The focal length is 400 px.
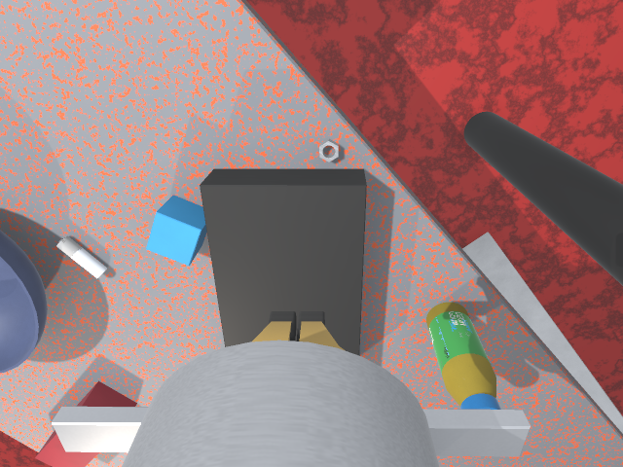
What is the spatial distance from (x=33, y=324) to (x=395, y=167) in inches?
32.37

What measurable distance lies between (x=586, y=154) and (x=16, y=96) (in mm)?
1118

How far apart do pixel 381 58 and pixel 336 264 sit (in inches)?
27.88

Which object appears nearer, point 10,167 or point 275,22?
point 10,167

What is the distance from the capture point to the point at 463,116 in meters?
0.953

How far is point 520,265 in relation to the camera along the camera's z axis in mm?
1126

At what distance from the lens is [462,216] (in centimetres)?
107.0

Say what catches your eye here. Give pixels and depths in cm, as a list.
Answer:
- bottle (461, 358): 34.9 cm
- cube (178, 231): 35.2 cm
- battery (82, 257): 40.5 cm
- nut (325, 156): 34.9 cm
- box (287, 247): 35.0 cm

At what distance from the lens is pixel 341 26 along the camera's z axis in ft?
2.898

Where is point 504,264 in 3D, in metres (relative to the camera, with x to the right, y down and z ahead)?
(0.457, 0.073, 0.953)

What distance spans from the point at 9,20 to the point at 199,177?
188 mm

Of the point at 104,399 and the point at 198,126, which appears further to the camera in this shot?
the point at 104,399

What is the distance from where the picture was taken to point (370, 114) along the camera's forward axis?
0.964 metres

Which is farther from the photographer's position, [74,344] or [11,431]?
[11,431]

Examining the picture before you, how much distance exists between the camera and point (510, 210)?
1.054 meters

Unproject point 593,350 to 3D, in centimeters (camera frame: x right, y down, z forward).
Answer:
(87.2, 36.3, 124.6)

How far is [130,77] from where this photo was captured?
33.5 cm

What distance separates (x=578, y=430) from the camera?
1.614 feet
